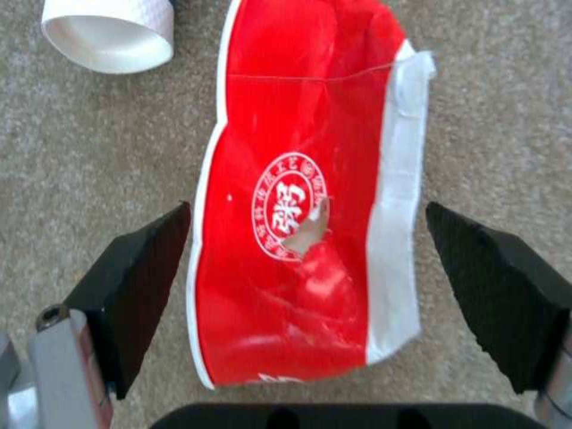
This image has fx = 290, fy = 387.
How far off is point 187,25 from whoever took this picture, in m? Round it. 0.18
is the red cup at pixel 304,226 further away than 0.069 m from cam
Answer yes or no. Yes
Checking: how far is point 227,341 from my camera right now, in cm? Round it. 14
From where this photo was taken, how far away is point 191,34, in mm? 180
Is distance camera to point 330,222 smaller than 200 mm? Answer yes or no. Yes
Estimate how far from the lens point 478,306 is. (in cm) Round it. 9
